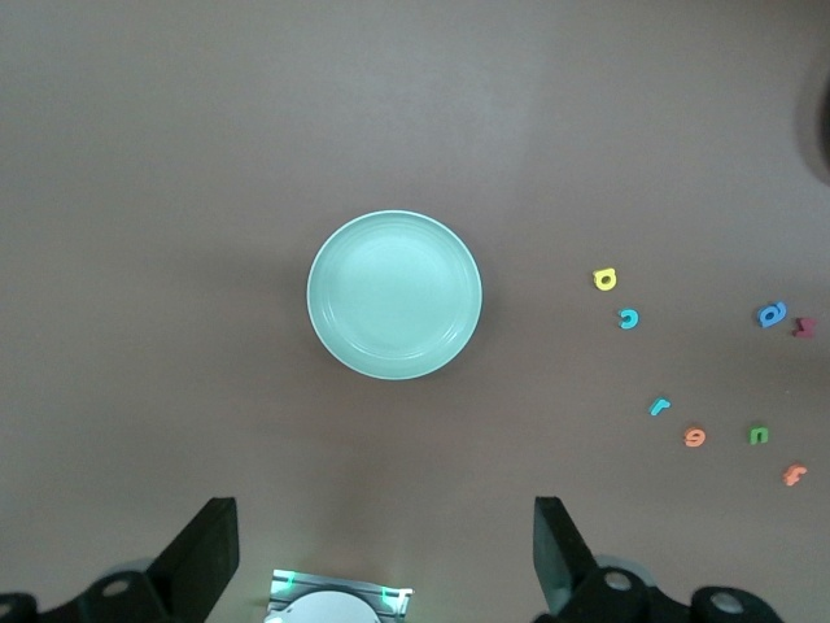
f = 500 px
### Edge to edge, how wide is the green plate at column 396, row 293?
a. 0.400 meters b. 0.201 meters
b

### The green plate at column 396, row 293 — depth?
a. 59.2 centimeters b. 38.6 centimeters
a

